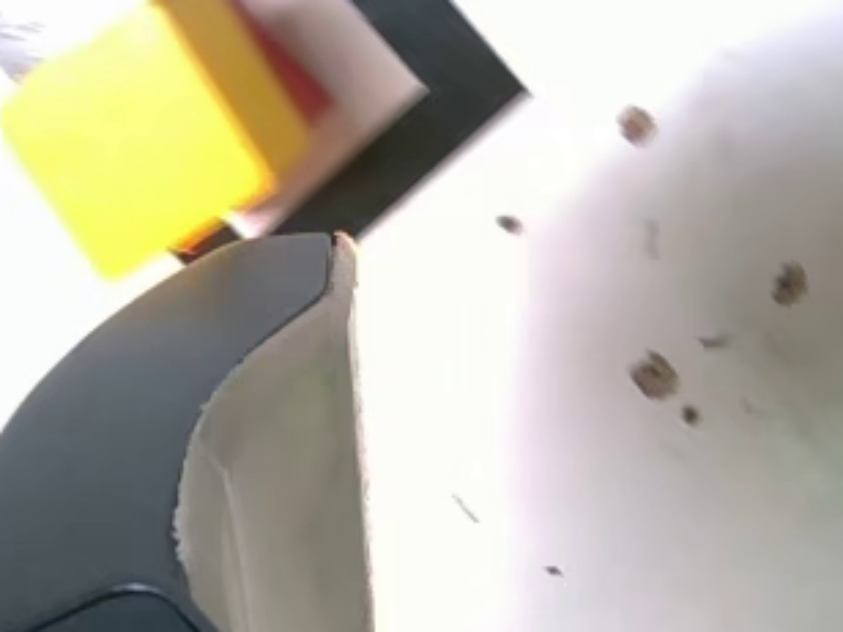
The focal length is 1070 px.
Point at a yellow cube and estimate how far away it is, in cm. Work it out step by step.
Pixel: (162, 127)
Endpoints: (99, 36), (209, 219)
Size in pixels = √((209 − 99)² + (219 − 36)²) = 214 px
Physical size ≈ 3.7 cm
Distance = focal length × physical size / size in pixels = 1070 × 3.7 / 214 = 18.5 cm
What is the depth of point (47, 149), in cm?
19.5
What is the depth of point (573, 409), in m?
0.28
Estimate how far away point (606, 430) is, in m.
0.29
